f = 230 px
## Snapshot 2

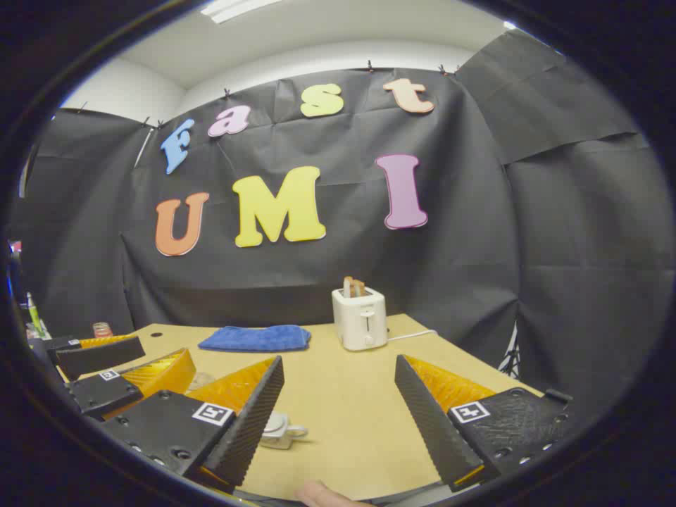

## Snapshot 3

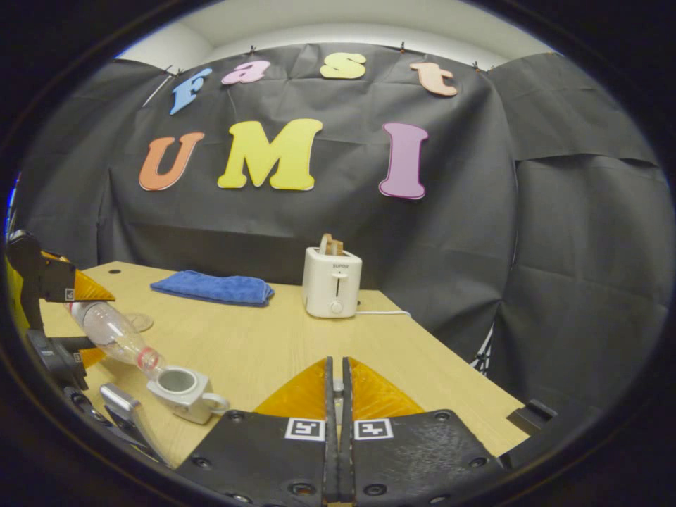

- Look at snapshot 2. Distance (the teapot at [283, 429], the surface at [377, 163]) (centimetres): 90.9
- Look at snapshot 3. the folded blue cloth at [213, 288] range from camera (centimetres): 61.9
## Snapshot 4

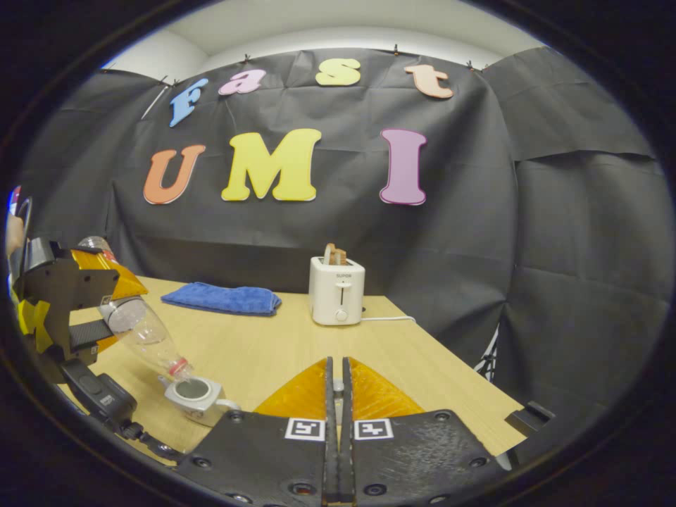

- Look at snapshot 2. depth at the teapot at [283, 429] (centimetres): 19.5
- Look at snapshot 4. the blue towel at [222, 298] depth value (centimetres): 65.1
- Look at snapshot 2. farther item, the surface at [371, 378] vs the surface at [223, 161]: surface at [223, 161]
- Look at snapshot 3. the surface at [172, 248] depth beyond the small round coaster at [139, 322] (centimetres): 44.4
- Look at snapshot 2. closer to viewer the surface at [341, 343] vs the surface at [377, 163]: surface at [341, 343]
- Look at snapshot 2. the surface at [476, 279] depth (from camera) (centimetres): 76.0
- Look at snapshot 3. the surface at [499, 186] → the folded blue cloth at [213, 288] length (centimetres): 102.3
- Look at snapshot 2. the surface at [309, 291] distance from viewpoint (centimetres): 86.1
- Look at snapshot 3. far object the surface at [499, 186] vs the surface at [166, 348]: surface at [499, 186]
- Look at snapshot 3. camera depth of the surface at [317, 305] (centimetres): 57.4
